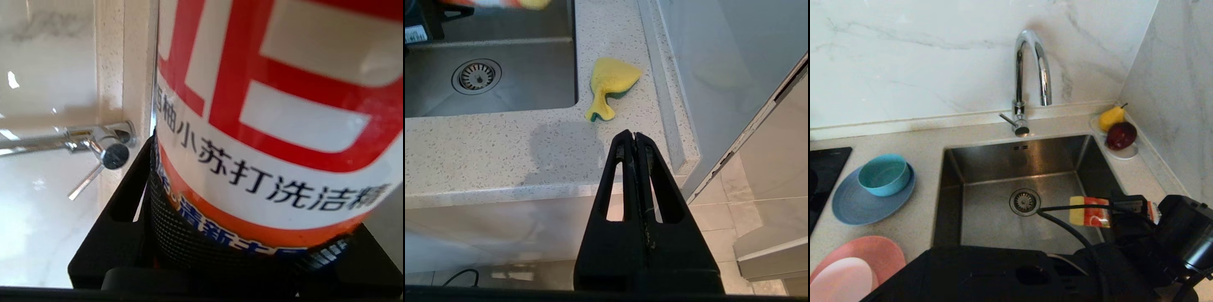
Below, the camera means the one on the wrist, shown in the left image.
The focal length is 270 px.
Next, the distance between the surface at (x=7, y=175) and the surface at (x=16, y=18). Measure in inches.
9.9 in
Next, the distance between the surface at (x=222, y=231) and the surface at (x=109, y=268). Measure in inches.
1.2 in
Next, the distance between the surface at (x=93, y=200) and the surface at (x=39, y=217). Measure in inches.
4.1 in
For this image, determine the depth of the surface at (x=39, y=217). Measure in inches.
20.3 in
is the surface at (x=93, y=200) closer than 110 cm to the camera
yes
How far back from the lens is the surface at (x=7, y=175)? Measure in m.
0.455 m
